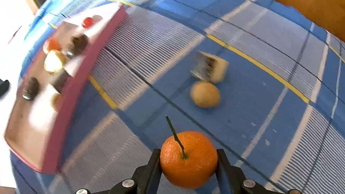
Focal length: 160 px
Question: Exceeds 1.9cm in width: the small yellowish fruit at (205,94)? Yes or no?
Answer: yes

Question: Check which of the small yellowish fruit at (205,94) and the orange mandarin at (189,160) is farther from the camera.
Answer: the small yellowish fruit

Question: Quick check: how far is the orange mandarin at (189,160) from the cut chunk at (210,67)?
Answer: about 9cm

